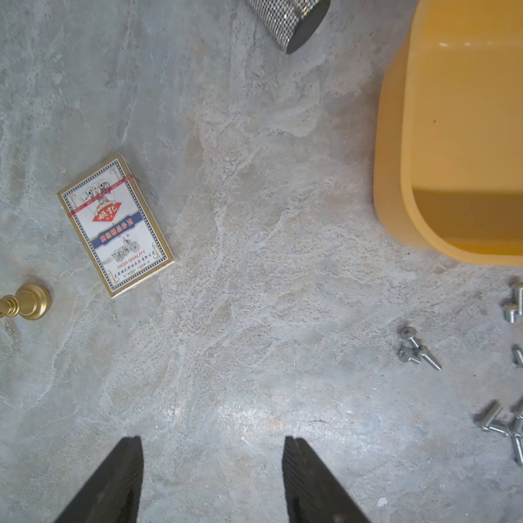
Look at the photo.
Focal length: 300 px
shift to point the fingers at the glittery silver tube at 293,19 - 0.049 meters right, 0.140 meters up
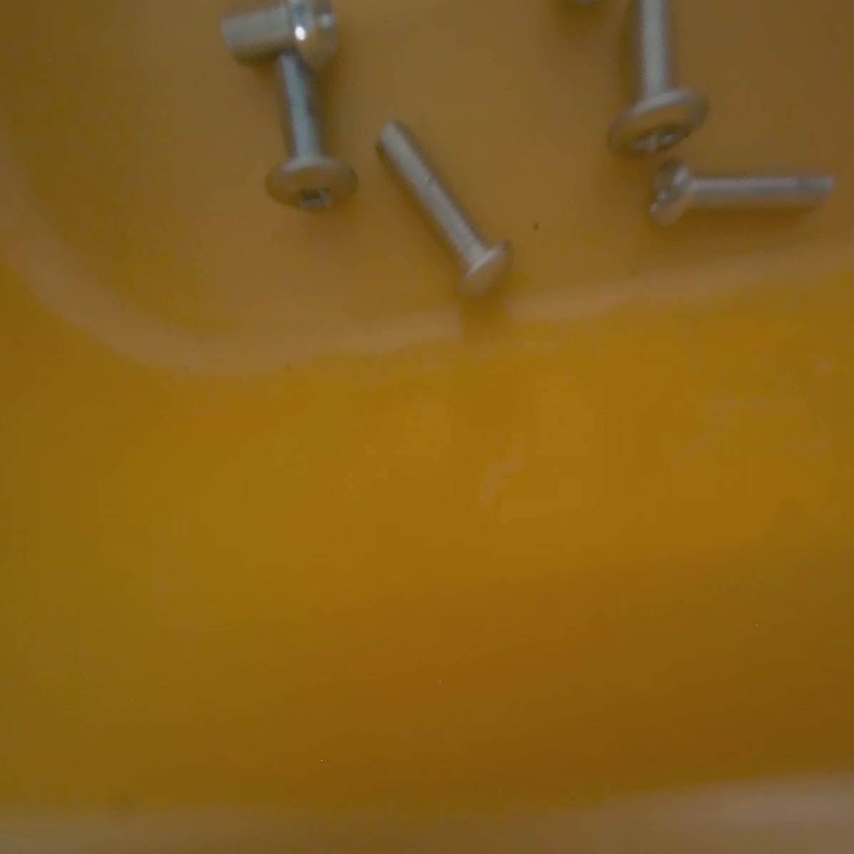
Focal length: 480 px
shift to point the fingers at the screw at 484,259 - 0.004 meters right, 0.080 meters up
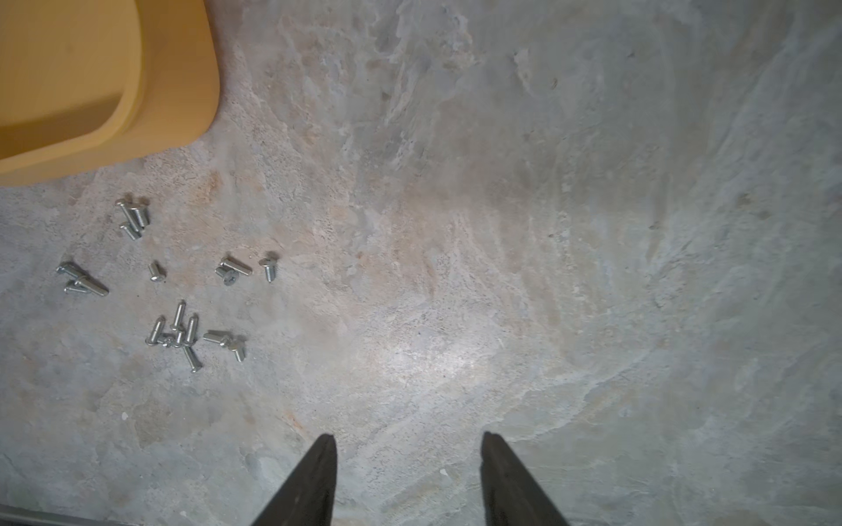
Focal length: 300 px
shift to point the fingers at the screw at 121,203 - 0.220 meters left, 0.035 meters up
